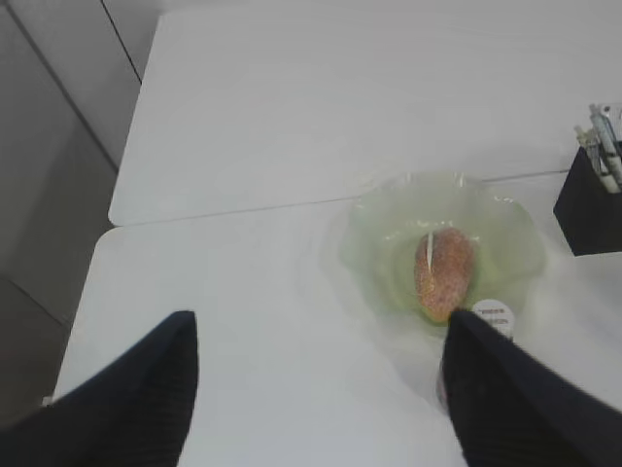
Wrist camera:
Relative to pixel (169, 418), pixel (374, 125) is further back by 0.65 m.
From the lens, pixel (334, 35) is about 0.93 m away.
Pixel (86, 220) has a depth from the camera of 1.30 m.
In camera coordinates, pixel (87, 61) has a depth of 1.15 m.
As the crow flies, pixel (374, 125) to pixel (334, 35) is 0.28 m.
In this image, the depth of pixel (414, 125) is roughly 0.74 m.
The distance between the lens and pixel (328, 124) is 0.77 m.
